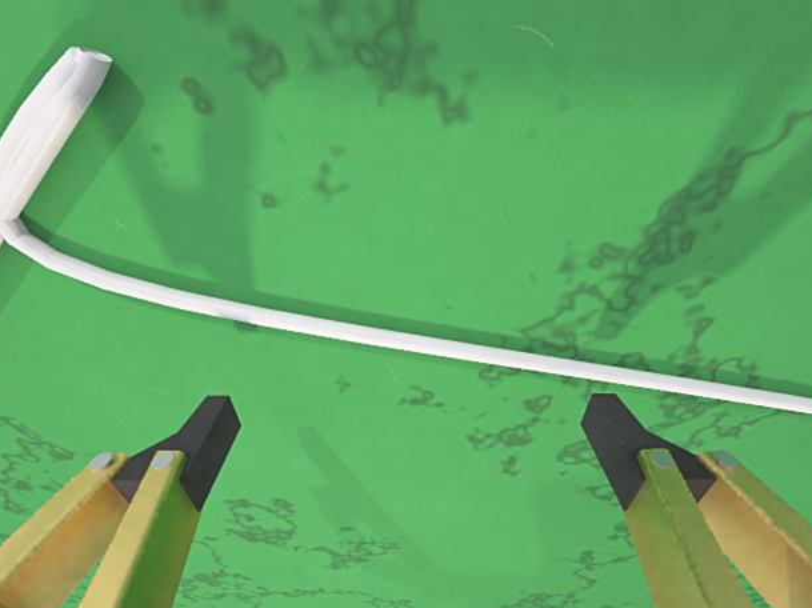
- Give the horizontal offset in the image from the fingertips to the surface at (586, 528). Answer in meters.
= right 0.094
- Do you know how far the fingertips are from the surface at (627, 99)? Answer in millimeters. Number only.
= 94
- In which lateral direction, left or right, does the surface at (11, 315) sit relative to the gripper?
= left
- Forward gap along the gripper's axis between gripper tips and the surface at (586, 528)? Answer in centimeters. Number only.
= 2.0
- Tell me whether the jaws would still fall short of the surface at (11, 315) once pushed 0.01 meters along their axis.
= yes
